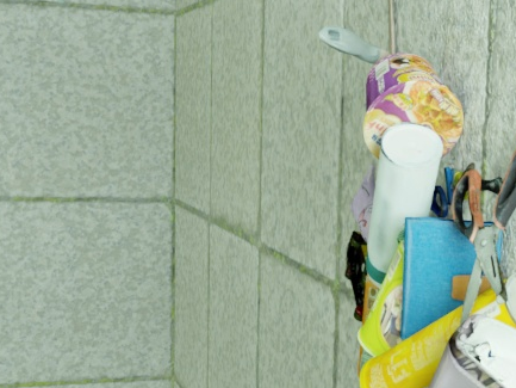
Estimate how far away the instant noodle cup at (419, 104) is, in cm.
123.2
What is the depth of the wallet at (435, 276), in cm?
113.3
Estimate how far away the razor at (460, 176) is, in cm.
114.9
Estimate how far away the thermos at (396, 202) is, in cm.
123.5
